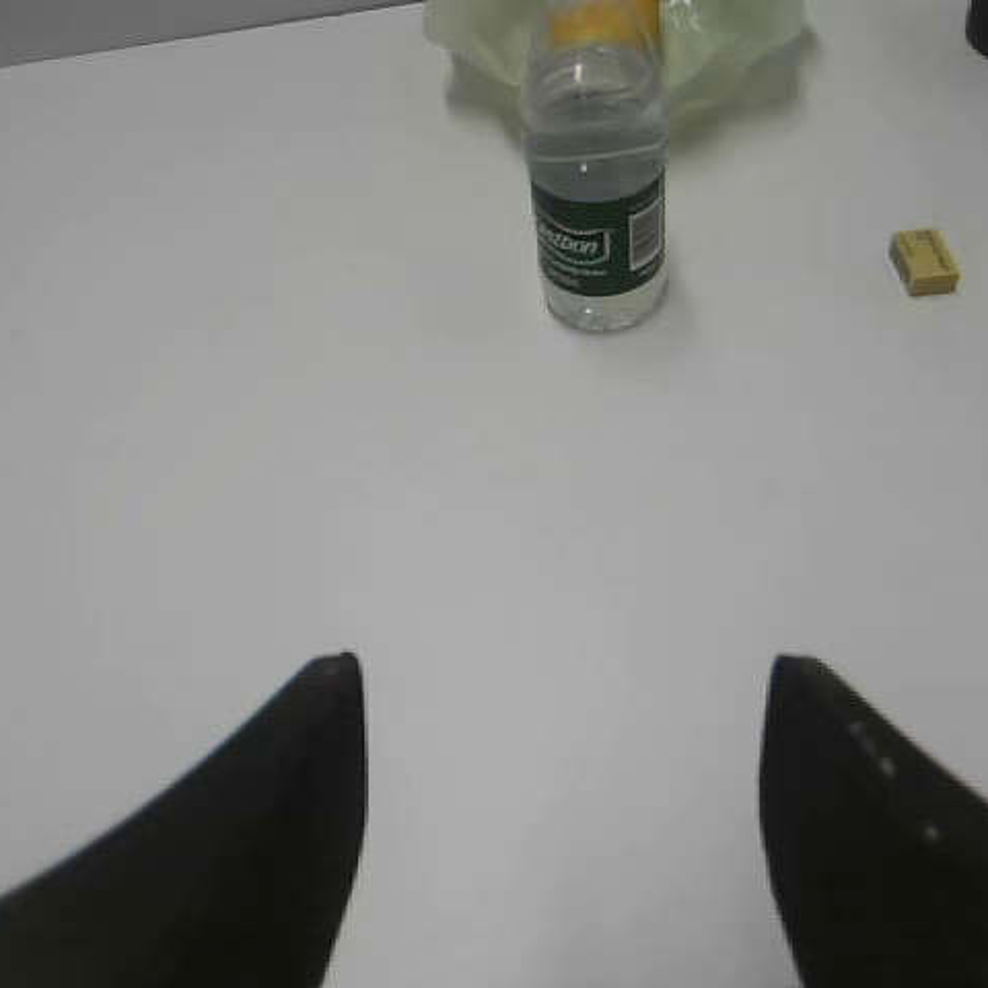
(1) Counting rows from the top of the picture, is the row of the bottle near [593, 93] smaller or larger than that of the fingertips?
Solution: smaller
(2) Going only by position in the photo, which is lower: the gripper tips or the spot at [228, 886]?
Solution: the spot at [228, 886]
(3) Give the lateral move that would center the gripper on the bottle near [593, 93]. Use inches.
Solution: right 0.6 inches
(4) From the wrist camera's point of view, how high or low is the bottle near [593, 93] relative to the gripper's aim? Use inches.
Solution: up 2.6 inches
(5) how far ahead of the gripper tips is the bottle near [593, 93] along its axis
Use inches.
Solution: 12.1 inches
